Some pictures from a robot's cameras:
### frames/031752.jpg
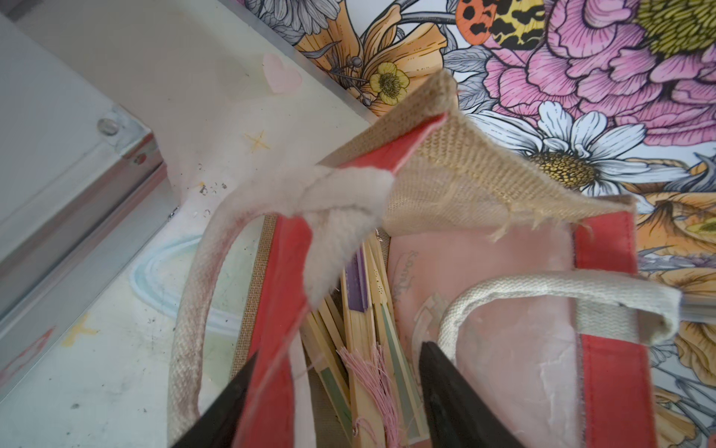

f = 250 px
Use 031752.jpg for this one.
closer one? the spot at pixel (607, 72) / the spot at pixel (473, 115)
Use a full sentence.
The spot at pixel (607, 72) and the spot at pixel (473, 115) differ in depth, and the closer of them is the spot at pixel (607, 72).
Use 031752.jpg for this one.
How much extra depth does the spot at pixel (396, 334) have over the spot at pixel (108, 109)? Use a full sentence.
Measured from the camera, the spot at pixel (396, 334) sits behind the spot at pixel (108, 109) by 5.9 in.
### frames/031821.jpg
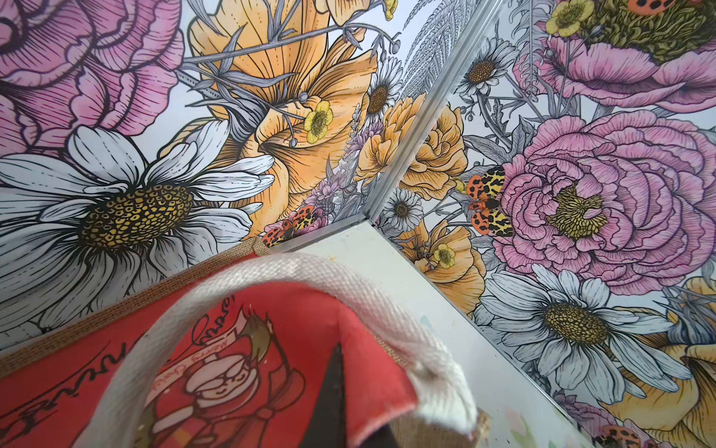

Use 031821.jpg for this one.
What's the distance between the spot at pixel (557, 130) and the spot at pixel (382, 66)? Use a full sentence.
distance from the spot at pixel (557, 130) to the spot at pixel (382, 66) is roughly 15.0 in
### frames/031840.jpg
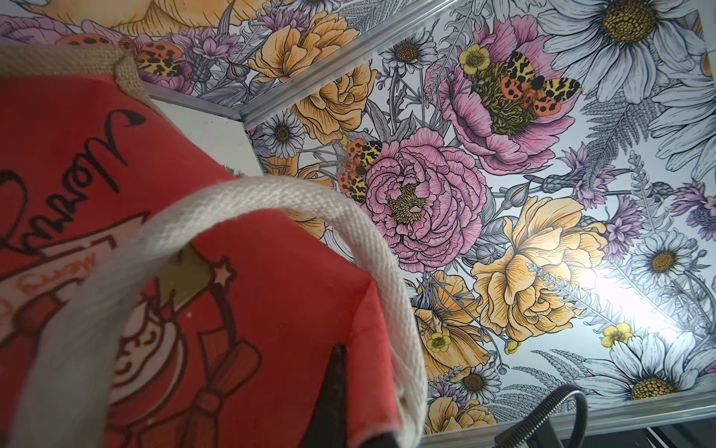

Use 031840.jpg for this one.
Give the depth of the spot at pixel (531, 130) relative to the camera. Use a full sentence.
The spot at pixel (531, 130) is at a depth of 22.8 in.
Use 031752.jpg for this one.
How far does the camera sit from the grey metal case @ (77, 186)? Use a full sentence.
Along the camera's viewing axis, the grey metal case @ (77, 186) is 3.9 in out.
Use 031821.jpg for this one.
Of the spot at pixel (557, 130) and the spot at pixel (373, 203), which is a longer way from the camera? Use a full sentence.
Between the spot at pixel (557, 130) and the spot at pixel (373, 203), the greater distance from the camera belongs to the spot at pixel (373, 203).
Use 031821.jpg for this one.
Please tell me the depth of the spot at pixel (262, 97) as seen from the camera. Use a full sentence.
The spot at pixel (262, 97) sits 11.7 in from the camera.
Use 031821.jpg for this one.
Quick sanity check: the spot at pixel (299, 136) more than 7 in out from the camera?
Yes
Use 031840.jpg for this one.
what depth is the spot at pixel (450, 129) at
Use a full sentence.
The camera is separated from the spot at pixel (450, 129) by 24.1 in.
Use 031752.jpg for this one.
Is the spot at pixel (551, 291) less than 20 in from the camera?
Yes
